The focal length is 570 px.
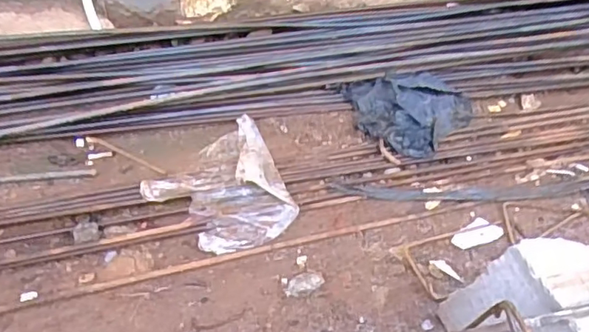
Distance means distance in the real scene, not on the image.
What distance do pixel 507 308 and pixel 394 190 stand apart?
0.403 m

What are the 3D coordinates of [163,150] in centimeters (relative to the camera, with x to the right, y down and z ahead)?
(-20.7, -2.5, 89.6)

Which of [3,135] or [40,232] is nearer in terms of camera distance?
[40,232]

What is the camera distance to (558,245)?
556mm

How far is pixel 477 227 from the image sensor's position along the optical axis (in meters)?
0.826

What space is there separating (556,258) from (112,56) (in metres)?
0.791

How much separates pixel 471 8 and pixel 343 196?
1.907ft

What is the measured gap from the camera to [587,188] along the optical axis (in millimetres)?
900

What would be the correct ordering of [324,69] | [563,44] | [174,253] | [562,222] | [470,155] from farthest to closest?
[563,44], [324,69], [470,155], [562,222], [174,253]

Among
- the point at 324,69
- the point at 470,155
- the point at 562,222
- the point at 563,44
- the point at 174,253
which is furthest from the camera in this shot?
the point at 563,44

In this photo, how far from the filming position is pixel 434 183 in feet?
2.917

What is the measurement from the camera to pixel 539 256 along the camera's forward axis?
1.789 feet

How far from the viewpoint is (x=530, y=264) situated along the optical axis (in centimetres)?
54.1

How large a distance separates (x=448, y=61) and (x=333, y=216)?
426mm

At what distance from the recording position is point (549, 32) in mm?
1164

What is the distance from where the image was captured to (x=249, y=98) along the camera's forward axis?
0.969 meters

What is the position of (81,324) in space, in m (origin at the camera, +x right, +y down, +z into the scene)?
(-0.258, 0.191, 0.683)

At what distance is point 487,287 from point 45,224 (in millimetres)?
587

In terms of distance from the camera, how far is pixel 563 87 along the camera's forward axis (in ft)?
3.548

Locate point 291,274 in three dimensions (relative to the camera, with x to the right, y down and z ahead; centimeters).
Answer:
(-0.4, 14.2, 74.4)

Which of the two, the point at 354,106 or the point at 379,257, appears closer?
the point at 379,257

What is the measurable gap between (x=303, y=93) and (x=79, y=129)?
37.5 centimetres

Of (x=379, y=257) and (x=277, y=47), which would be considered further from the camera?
(x=277, y=47)
